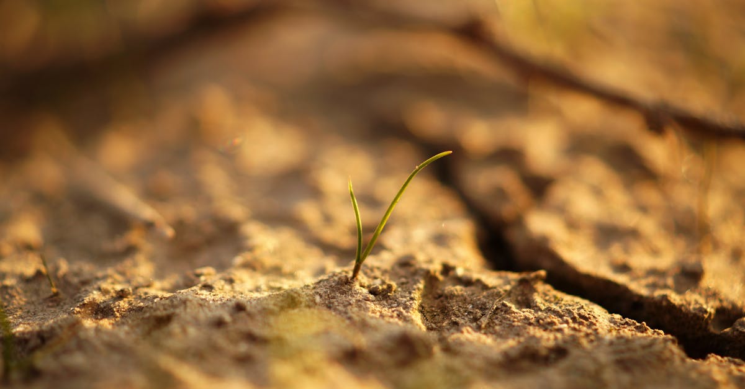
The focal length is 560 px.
At full length, the grass sprout @ x=385, y=217 measures close to 3.0 cm.
Seen from the camera, the grass sprout @ x=385, y=217 lies at a depth of 10.7 cm.
